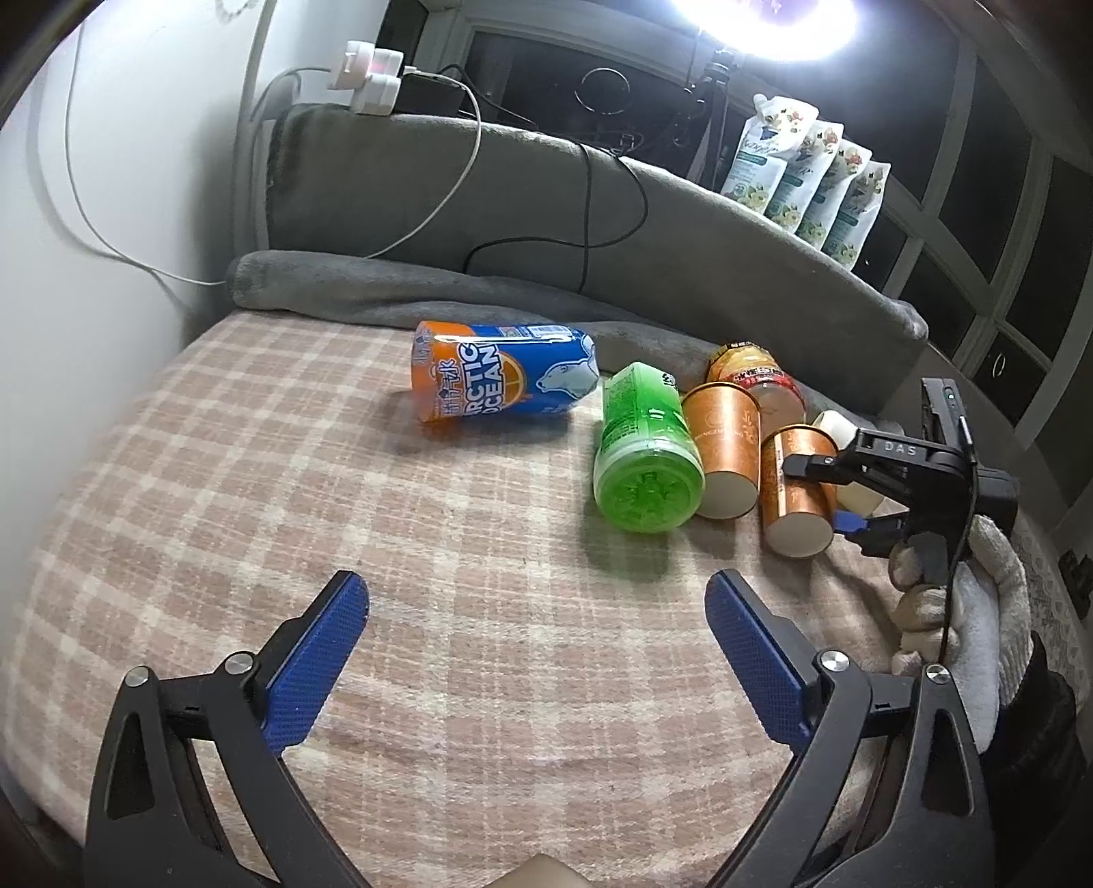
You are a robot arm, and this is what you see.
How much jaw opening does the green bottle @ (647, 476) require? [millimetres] Around 56 mm across.
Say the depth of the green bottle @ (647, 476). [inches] I'd say 9.0 in.
